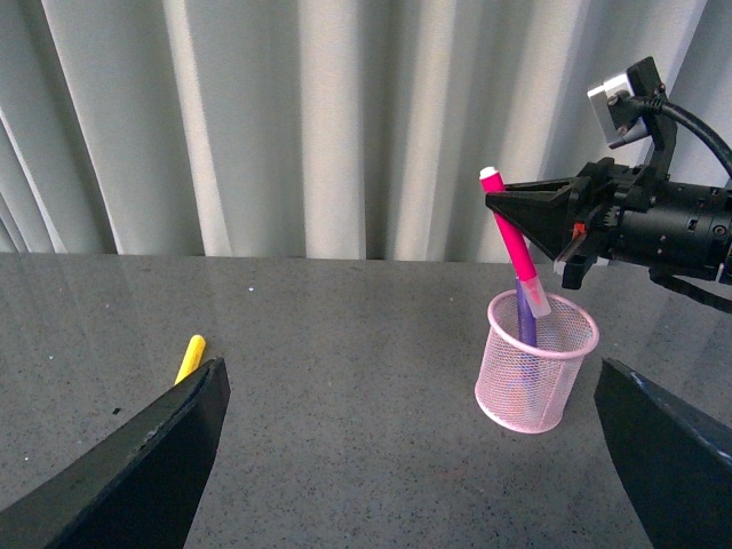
Q: Find which of the pink pen seen at column 510, row 237 and the yellow marker seen at column 191, row 357 lies farther from the camera.
[A] the yellow marker
[B] the pink pen
A: A
Q: Could you estimate how far the cup seen at column 535, row 379 is from the camera?
[A] 17.9 cm
[B] 36.1 cm
A: B
Q: From where the camera sits, does point column 109, row 275 lie nearer than the purple pen seen at column 526, row 323?
[A] Yes
[B] No
A: B
Q: Say which is more distant from the camera: point column 418, row 421 or point column 337, row 527.
[A] point column 337, row 527
[B] point column 418, row 421
A: B
Q: Is point column 172, row 180 located more distant from the camera compared to point column 238, row 506?
[A] Yes
[B] No
A: A
Q: Distance, the yellow marker seen at column 191, row 357 to the cup seen at column 535, row 379?
[A] 15.8 cm
[B] 32.2 cm
[C] 7.8 cm
A: B
Q: Tell me the distance from the camera to point column 453, row 492.
[A] 34.7 cm
[B] 16.0 cm
A: A
Q: Find the distance between point column 212, row 177 and the camera.
[A] 29.8 cm
[B] 58.8 cm
A: B
